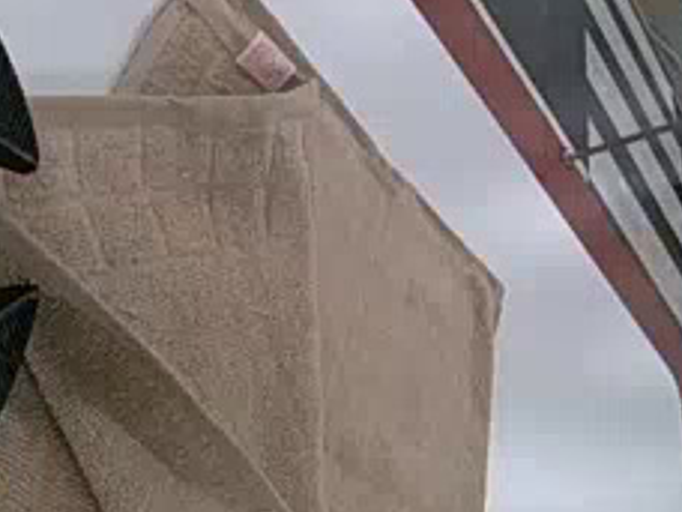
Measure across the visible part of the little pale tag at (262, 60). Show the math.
True span ~ 3.1 cm
Edge pixels: (248, 46), (288, 86)
Span in the image = sqrt((288 - 248)**2 + (86 - 46)**2) = 57 px
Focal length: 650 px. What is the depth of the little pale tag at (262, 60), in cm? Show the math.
Distance = focal length * true span / span in the image = 650 * 3.1 / 57 = 35.4 cm
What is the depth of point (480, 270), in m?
0.488
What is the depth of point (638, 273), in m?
3.987
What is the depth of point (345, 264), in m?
0.365
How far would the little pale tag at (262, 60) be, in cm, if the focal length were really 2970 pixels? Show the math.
Distance = focal length * true span / span in the image = 2970 * 3.1 / 57 = 161.5 cm
